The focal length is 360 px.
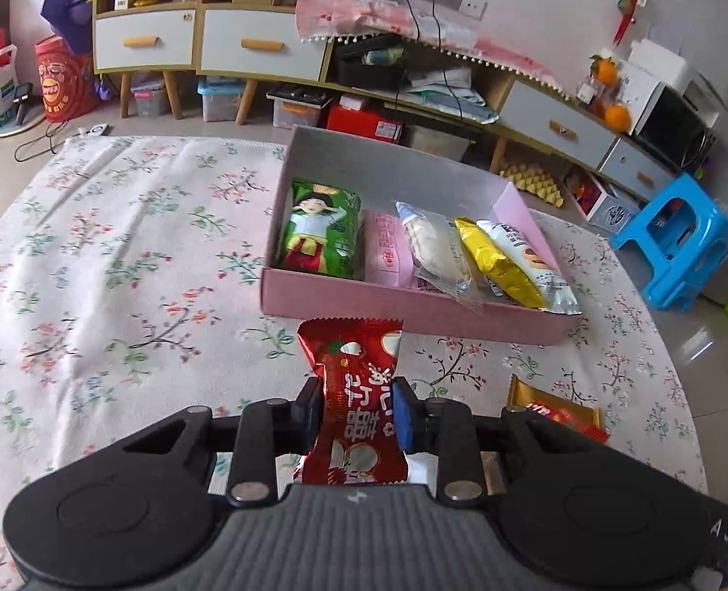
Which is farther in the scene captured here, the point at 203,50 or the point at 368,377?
the point at 203,50

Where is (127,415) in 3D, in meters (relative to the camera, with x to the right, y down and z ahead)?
(-0.134, 0.068, 0.165)

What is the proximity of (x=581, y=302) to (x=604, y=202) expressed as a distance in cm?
110.1

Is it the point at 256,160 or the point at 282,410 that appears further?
the point at 256,160

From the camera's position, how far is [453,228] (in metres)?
0.272

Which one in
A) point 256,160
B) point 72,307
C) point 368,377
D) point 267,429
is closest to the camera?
point 267,429

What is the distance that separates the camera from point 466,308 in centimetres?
24.0

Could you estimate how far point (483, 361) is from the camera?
0.260 m

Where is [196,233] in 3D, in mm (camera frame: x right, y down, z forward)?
(-132, -49, 261)

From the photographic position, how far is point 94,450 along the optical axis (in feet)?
0.480

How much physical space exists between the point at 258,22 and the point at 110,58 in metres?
0.497

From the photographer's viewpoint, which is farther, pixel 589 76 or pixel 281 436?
pixel 589 76

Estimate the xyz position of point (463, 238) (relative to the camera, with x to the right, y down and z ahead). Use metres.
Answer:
(0.077, -0.044, 0.268)

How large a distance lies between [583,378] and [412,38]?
0.924 meters

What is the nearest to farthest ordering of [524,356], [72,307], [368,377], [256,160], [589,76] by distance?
1. [368,377]
2. [72,307]
3. [524,356]
4. [256,160]
5. [589,76]

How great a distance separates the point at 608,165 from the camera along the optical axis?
1038 mm

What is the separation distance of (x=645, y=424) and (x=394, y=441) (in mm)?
305

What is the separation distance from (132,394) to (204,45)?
1009 millimetres

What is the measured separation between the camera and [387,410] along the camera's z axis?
5.37 inches

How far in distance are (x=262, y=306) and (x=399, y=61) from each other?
35.88 inches

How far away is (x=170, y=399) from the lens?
0.591 feet

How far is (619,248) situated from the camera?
1.159 m

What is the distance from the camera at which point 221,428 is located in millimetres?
89
